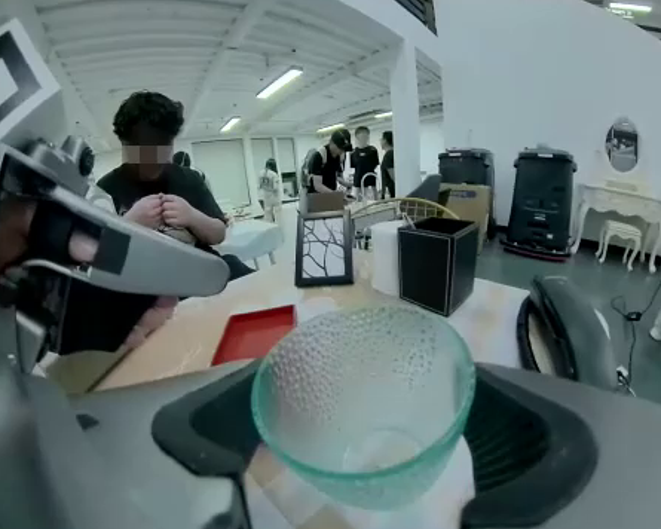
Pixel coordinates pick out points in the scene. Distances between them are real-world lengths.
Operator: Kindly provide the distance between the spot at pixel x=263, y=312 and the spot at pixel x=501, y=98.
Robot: Roughly 309.7cm.
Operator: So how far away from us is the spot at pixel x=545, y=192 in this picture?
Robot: Roughly 139.4cm.
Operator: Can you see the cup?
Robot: Yes.
